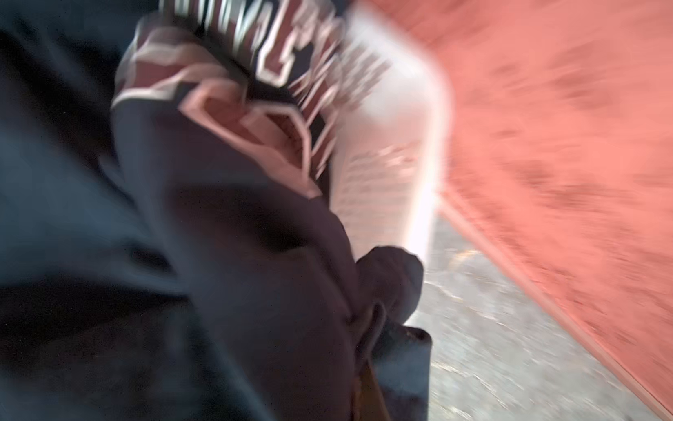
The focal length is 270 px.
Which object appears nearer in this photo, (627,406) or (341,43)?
(341,43)

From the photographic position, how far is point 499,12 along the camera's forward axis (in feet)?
0.49

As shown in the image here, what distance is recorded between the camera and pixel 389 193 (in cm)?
21.0

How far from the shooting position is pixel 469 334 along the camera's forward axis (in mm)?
330

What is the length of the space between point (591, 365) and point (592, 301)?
5.45 inches

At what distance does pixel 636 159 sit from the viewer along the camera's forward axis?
0.17m

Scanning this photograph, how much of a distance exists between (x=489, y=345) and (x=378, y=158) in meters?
0.27

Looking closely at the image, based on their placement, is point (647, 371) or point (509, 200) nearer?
point (509, 200)

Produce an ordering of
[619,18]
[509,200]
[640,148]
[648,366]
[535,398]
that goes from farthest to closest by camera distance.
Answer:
1. [648,366]
2. [535,398]
3. [509,200]
4. [640,148]
5. [619,18]

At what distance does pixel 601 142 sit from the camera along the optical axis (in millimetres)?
176

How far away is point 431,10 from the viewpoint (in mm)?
170

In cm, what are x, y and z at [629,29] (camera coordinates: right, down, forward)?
(13.9, -8.0, 12.5)

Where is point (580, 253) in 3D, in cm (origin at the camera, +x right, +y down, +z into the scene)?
(25.4, 4.2, 28.1)

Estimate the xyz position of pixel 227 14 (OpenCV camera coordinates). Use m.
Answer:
(-0.055, -0.093, 0.138)

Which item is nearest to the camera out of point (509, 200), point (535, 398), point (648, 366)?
point (509, 200)

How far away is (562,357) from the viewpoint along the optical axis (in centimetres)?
38.6

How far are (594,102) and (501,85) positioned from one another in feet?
0.17

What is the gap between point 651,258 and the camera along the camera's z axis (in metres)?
0.23

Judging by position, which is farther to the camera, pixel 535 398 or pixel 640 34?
pixel 535 398

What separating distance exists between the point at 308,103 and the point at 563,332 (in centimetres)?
46.8

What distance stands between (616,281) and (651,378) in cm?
30.6

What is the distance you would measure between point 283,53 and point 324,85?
3.1 centimetres

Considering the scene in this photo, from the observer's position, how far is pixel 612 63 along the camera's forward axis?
139 millimetres
